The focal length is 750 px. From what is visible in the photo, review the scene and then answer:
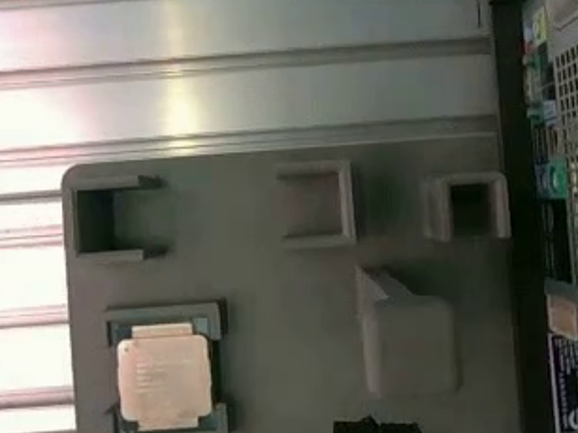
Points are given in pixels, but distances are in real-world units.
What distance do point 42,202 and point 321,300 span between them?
0.147 m

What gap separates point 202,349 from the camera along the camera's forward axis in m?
0.356

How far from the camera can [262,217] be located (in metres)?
0.368

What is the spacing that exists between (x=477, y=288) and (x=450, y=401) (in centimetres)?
5.7

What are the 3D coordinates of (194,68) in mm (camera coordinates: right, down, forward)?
(-47, -75, 375)

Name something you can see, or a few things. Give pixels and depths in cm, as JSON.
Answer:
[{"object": "cpu", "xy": [168, 371], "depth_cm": 35.6}]

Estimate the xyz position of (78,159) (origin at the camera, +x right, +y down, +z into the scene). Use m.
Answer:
(-0.105, -0.029, 0.378)

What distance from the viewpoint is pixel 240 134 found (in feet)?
1.227

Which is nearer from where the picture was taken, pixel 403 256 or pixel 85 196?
pixel 85 196

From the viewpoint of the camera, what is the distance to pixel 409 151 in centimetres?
36.5

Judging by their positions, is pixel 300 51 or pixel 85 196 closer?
pixel 85 196

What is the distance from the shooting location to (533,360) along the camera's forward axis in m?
0.359

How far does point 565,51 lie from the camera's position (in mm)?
296

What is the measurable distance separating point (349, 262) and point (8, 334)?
0.566 feet

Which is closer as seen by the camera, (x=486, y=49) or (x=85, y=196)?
(x=85, y=196)

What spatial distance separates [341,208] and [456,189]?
54 millimetres

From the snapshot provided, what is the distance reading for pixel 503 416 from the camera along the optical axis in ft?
1.199

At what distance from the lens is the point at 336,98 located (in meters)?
0.372
